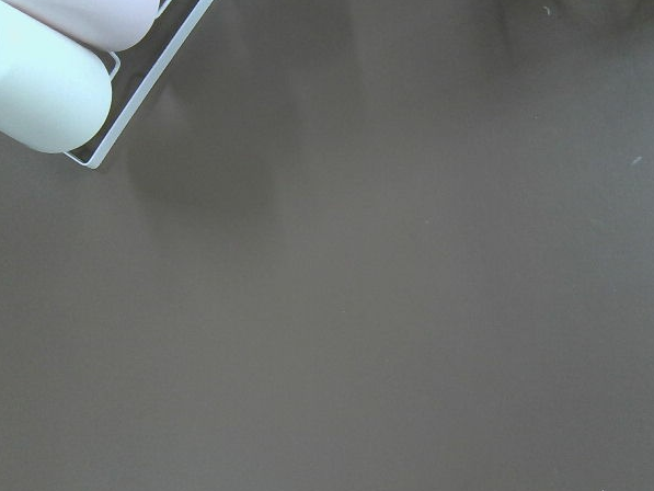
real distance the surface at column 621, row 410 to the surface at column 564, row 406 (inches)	1.6
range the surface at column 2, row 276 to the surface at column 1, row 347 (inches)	2.3
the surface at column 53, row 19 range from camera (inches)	11.8
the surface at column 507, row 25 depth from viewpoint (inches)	15.8
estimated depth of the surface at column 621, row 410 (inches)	14.9
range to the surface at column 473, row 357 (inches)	15.3
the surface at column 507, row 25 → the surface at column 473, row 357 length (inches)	10.3
